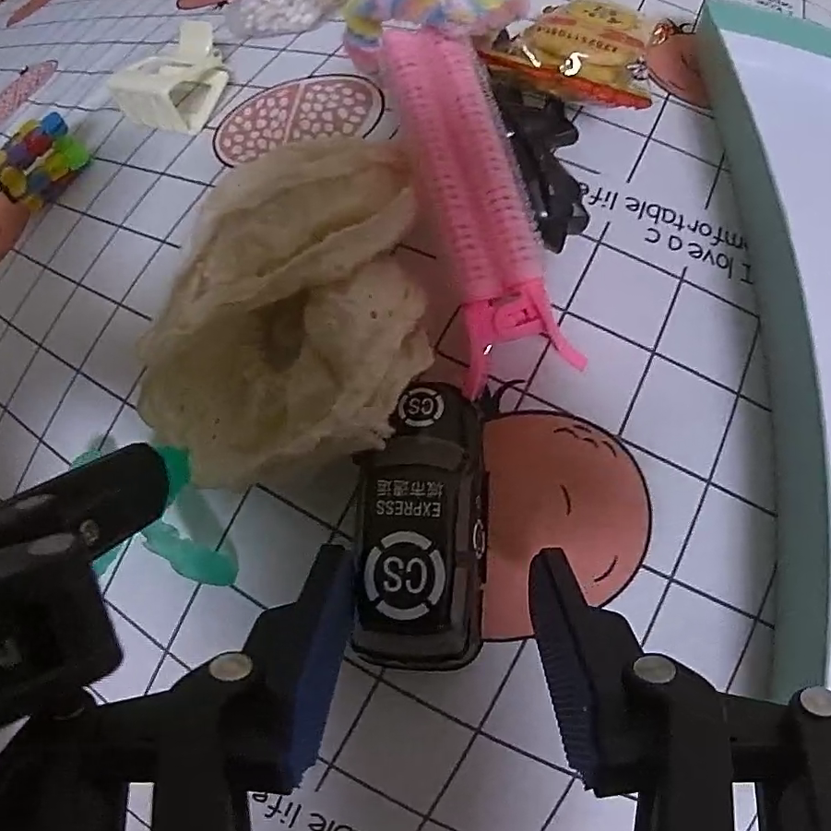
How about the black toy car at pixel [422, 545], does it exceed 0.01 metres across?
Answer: Yes
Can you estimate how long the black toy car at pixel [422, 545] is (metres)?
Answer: Looks like 0.067 metres.
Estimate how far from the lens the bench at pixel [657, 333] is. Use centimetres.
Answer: About 16.0 centimetres from the camera.
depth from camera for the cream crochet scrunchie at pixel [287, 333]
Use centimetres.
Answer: 14.4 centimetres or so.
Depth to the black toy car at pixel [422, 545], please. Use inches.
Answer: That's 4.7 inches.
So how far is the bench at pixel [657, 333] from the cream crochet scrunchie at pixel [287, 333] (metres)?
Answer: About 0.106 metres, straight-line.
